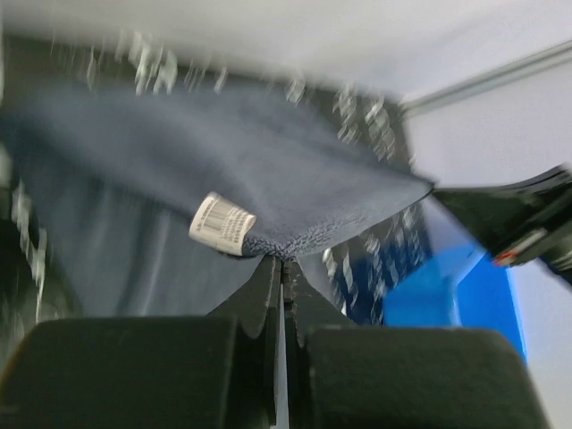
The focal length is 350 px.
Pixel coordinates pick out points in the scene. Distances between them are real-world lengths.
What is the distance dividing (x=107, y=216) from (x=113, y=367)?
27.8 cm

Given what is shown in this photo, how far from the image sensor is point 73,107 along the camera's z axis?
267mm

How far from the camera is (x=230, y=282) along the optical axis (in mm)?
357

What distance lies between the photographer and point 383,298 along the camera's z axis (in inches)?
22.96

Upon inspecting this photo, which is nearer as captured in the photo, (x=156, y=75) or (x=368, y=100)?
(x=156, y=75)

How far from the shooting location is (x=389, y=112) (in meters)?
0.716

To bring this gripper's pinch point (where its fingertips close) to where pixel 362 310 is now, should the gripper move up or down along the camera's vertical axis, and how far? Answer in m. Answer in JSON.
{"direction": "down", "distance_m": 0.122}

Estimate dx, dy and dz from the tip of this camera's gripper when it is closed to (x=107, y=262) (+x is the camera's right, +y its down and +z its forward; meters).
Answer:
(-0.140, 0.016, 0.124)

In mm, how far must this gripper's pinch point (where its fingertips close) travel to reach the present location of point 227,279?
220

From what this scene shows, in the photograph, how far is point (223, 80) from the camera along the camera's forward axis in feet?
1.285

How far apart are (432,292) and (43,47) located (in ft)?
1.716

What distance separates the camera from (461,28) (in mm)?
441

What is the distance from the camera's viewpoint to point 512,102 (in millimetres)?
698

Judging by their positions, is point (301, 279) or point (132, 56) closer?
point (301, 279)

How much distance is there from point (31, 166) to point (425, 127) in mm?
782

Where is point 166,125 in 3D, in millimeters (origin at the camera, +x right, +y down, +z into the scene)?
(-102, -78, 294)

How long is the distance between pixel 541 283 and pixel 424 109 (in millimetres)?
453

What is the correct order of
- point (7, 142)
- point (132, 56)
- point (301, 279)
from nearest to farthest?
1. point (301, 279)
2. point (7, 142)
3. point (132, 56)

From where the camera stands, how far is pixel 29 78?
9.92 inches

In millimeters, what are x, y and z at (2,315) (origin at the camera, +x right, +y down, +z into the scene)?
(-183, 63, 221)

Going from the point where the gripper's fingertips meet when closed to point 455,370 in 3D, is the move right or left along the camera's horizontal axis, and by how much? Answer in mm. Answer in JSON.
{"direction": "right", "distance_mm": 17}

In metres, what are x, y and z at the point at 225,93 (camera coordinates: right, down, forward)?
(-0.069, -0.140, 0.390)

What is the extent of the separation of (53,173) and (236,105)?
20.3 cm

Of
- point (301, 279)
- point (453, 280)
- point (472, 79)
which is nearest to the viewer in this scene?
point (301, 279)

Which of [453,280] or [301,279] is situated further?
[453,280]

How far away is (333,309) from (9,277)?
0.787ft

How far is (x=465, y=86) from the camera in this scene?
2.383ft
